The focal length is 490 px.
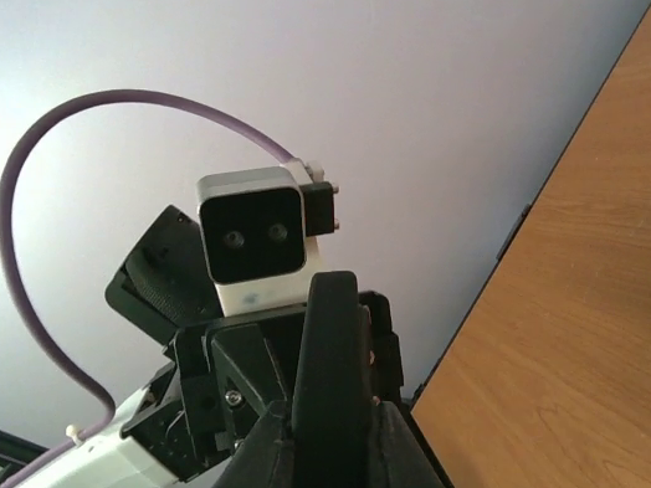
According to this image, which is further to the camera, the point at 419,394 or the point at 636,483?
the point at 419,394

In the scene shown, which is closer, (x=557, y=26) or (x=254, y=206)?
(x=254, y=206)

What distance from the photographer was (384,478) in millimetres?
63

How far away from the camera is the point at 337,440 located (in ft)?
0.242

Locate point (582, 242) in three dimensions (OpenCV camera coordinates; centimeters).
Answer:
(25.8, -0.1, 48.7)

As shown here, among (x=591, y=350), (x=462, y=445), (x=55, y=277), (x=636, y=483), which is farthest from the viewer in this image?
(x=55, y=277)

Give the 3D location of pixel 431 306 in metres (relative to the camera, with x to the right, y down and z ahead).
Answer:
(0.152, 0.089, 0.697)

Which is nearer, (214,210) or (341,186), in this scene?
(214,210)

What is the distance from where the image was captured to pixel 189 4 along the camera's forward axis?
1.950 ft

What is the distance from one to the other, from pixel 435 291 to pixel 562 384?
0.284 metres

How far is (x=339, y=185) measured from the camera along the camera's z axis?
2.154ft

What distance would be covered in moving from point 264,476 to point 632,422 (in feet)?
1.230

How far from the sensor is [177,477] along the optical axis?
323 mm

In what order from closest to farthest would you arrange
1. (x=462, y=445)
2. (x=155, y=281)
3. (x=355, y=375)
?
1. (x=355, y=375)
2. (x=155, y=281)
3. (x=462, y=445)

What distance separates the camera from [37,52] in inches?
22.78

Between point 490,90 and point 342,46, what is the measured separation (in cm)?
20.6

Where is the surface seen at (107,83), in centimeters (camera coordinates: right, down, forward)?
(-26.8, -19.7, 59.6)

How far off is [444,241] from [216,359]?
535mm

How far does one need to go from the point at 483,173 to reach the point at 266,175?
53.5 cm

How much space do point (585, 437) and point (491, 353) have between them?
0.167m

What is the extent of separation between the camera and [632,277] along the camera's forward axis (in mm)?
406

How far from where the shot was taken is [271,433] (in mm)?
74

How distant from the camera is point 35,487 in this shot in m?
0.338
